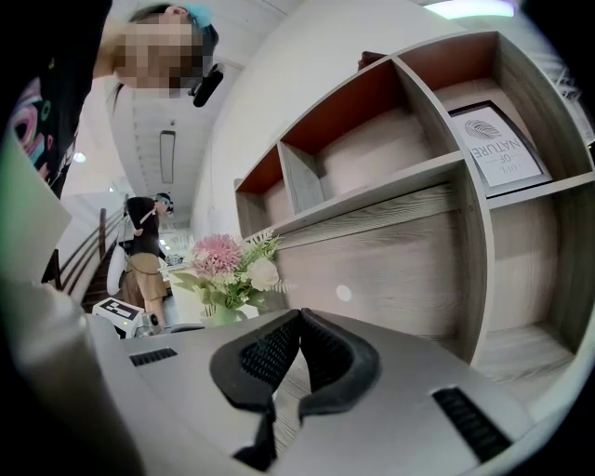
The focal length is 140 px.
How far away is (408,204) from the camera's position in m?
0.24

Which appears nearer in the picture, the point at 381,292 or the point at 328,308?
the point at 381,292

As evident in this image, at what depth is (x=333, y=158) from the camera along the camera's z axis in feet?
1.23

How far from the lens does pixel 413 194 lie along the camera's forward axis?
23.4 centimetres

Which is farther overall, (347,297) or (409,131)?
(347,297)

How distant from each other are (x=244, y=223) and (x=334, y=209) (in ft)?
1.32

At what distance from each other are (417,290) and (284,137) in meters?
0.49

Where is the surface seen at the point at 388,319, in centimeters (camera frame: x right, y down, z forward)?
(22.9, 21.1, 29.3)

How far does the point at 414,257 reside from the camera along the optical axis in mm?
253

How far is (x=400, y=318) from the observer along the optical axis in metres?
0.27

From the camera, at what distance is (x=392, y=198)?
0.27 metres

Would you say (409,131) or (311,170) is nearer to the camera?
(409,131)

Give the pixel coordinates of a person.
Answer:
[143,241]

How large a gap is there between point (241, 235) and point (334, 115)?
0.50 m

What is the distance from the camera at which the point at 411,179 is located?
165 millimetres

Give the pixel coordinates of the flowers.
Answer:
(228, 270)

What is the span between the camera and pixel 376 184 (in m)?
0.18

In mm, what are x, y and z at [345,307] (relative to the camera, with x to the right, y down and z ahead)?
(141, 211, 383)

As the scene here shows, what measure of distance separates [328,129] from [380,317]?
0.51 m
